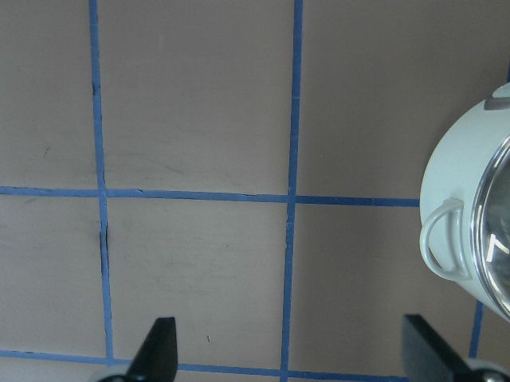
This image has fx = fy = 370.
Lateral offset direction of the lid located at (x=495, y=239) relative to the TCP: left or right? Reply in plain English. Right, that's it.
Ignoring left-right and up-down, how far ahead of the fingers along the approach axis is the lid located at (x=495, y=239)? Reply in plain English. 17.1 cm forward.
